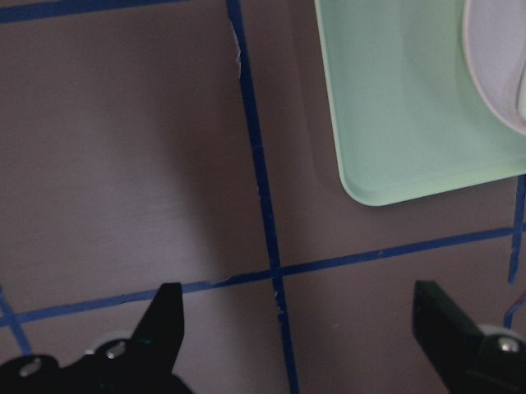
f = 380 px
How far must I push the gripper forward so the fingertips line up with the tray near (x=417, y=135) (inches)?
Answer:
Approximately 7.1 in
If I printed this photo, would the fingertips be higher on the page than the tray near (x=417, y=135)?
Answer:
No
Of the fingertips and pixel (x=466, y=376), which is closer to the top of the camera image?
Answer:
The fingertips
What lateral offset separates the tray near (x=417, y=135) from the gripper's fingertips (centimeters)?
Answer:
Right by 10.8 cm
